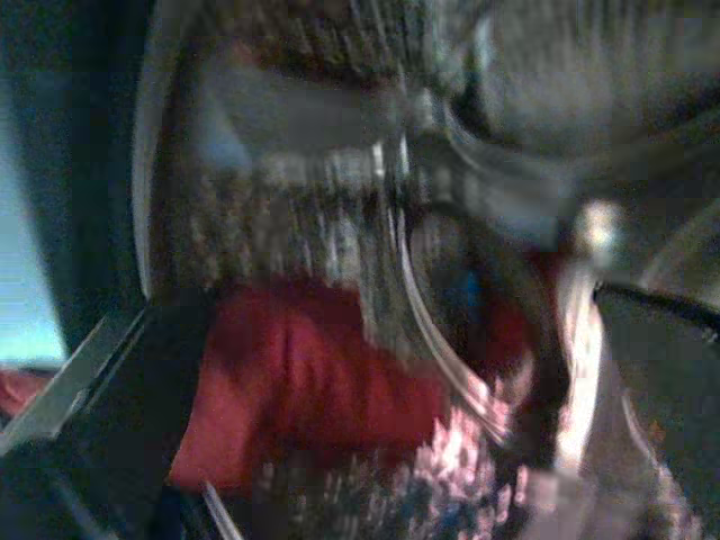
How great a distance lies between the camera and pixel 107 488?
0.064 metres

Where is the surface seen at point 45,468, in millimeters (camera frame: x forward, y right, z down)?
(56, -40, 26)

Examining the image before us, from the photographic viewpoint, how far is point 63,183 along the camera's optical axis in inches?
8.11

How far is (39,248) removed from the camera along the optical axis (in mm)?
211

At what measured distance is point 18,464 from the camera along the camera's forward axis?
0.181 feet

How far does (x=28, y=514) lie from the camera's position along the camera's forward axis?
0.056 metres

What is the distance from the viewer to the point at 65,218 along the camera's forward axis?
21.3cm

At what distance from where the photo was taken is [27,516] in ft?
0.185

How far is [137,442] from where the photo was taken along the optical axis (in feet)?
0.238

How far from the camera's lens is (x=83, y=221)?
0.221 m
